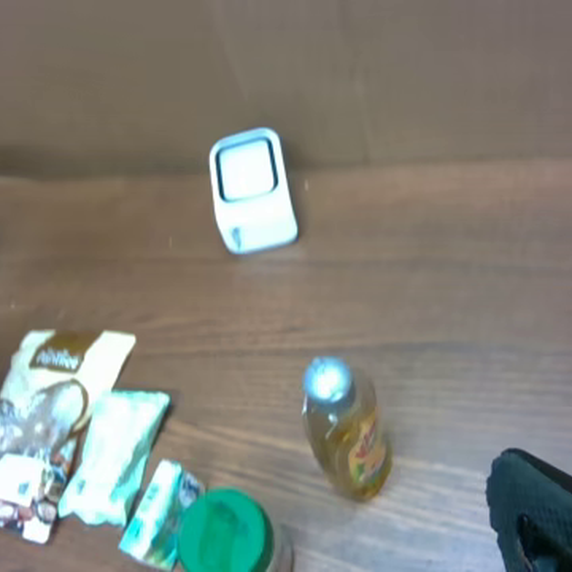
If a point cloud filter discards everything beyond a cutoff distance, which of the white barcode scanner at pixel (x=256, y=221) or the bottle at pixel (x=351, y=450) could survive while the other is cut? The bottle.
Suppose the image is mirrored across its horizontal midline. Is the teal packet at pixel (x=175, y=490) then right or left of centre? Left.
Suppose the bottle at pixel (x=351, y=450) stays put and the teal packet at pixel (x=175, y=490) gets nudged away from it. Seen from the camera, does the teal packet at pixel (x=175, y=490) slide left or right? Left.
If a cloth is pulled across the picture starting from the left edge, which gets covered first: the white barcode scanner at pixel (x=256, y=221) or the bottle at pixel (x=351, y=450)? The white barcode scanner.
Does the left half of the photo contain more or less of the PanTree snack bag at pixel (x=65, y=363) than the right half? More.
